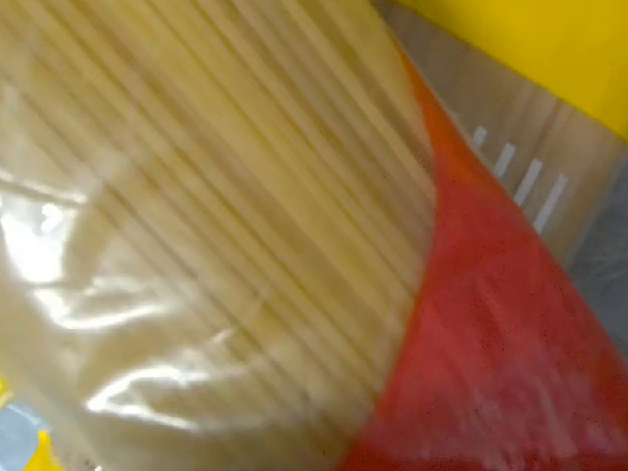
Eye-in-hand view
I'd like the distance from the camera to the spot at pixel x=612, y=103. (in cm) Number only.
8.2

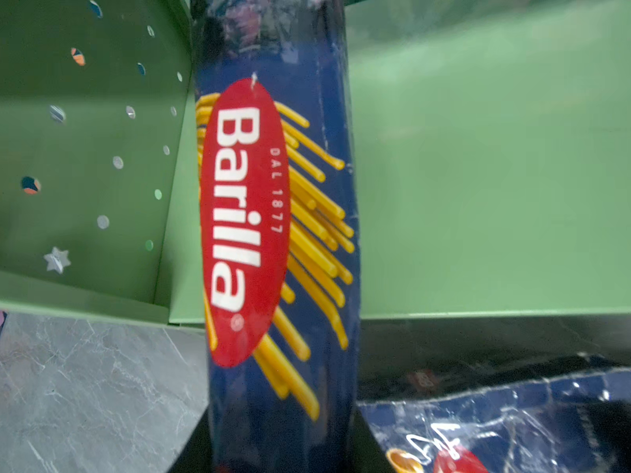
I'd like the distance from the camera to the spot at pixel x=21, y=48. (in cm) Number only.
8.3

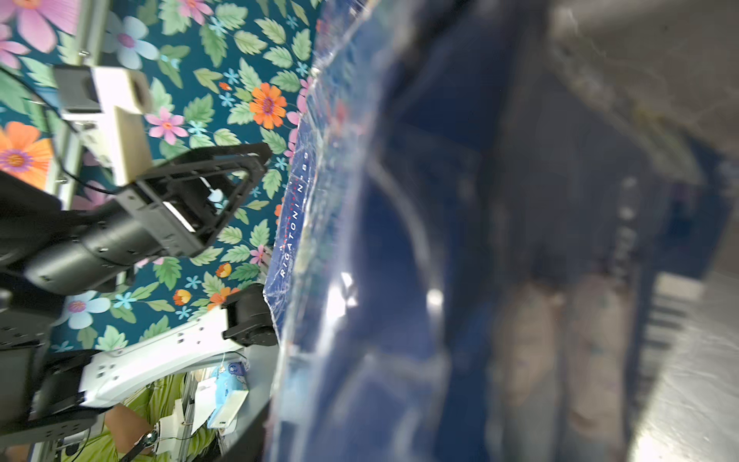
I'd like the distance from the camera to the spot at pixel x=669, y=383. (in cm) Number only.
18.8

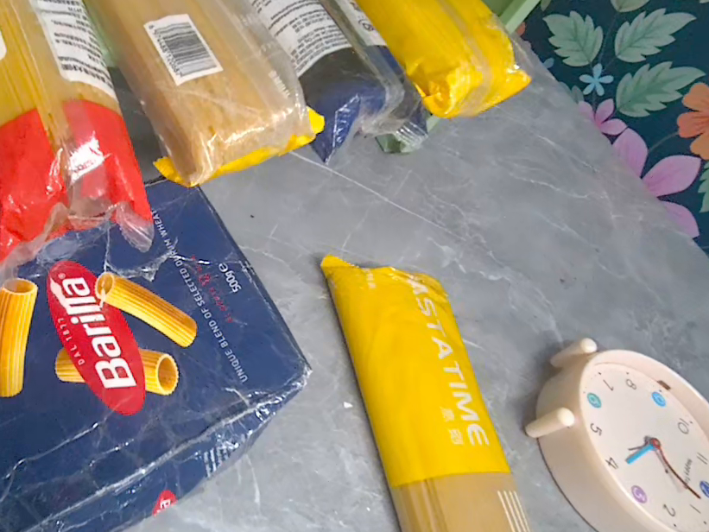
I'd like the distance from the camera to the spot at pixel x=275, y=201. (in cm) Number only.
46.7

